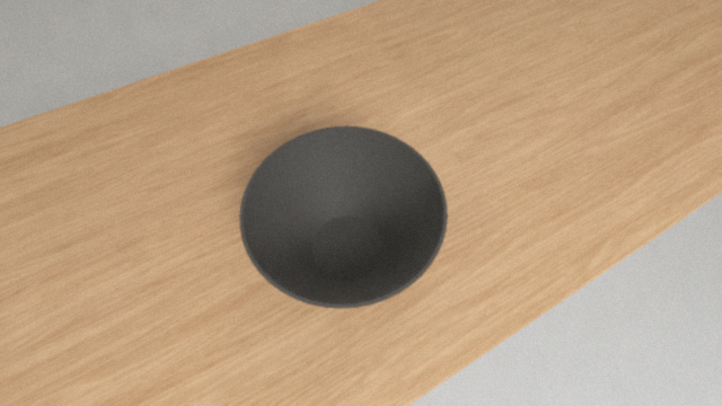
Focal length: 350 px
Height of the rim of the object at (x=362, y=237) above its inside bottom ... 10 cm
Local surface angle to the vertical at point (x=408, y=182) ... 24 deg
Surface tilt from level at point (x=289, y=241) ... 59 deg
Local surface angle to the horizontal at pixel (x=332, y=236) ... 0 deg
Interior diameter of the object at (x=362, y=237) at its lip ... 17 cm
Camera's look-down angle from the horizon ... 60 deg
